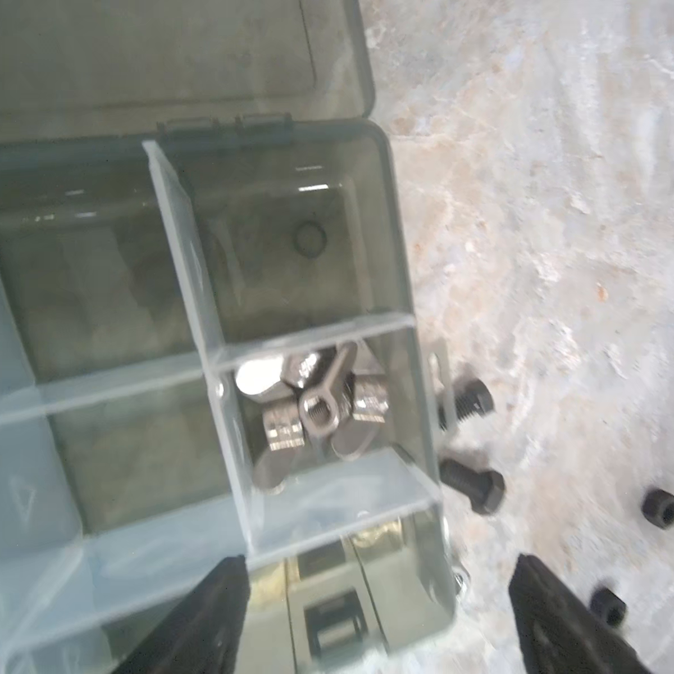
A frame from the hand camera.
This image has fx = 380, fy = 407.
In a depth map coloured red for near and blue for far, would the black hex nut at (661, 509) be redder than the silver nut at (328, 399)?
no
Asked to hand over the right-hand one of the two as seen in the picture, which would you give, the silver nut at (328, 399) or the black screw at (482, 485)?
the black screw
The arm must reach the black hex nut at (661, 509), starting from the silver nut at (328, 399); which direction across the image is that, left or right?
right
Cropping steadily from the left border, which object starts losing pixels first: the black screw at (482, 485) or the black hex nut at (661, 509)?
the black screw
If the arm drove the camera straight at either of the silver nut at (328, 399) or the black hex nut at (661, 509) at the same speed, which would leave more time to stop before impact?
the black hex nut
